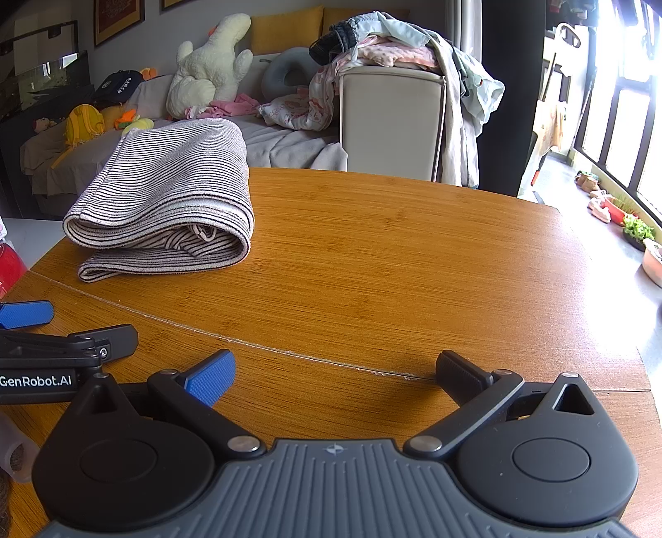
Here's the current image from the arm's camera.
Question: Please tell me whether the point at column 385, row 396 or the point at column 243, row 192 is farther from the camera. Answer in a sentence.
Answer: Of the pair the point at column 385, row 396 and the point at column 243, row 192, the one farther out is the point at column 243, row 192.

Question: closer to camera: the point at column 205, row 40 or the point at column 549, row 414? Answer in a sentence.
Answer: Between the point at column 205, row 40 and the point at column 549, row 414, the lens is nearest to the point at column 549, row 414.

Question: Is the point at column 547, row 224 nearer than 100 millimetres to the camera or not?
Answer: No.

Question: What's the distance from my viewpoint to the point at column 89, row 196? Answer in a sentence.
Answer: The point at column 89, row 196 sits 187 millimetres from the camera.

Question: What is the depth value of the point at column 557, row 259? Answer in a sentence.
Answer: Seen from the camera, the point at column 557, row 259 lies at a depth of 229 millimetres.

